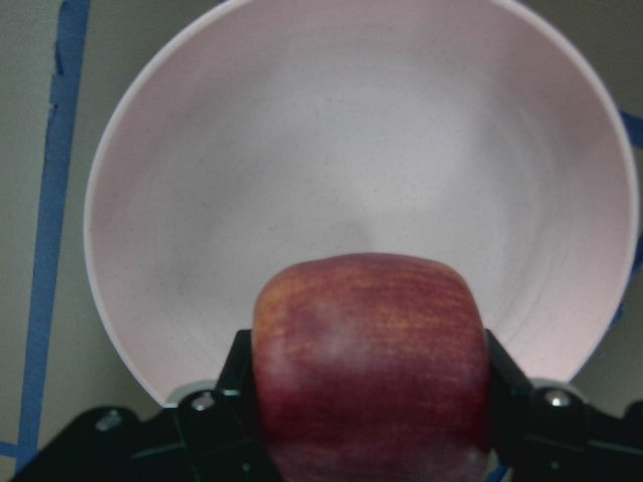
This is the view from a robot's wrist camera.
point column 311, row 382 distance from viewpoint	0.115m
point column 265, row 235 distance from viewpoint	0.189m
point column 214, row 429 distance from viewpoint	0.095m
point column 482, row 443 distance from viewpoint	0.119m
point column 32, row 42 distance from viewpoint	0.166m
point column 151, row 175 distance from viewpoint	0.168m
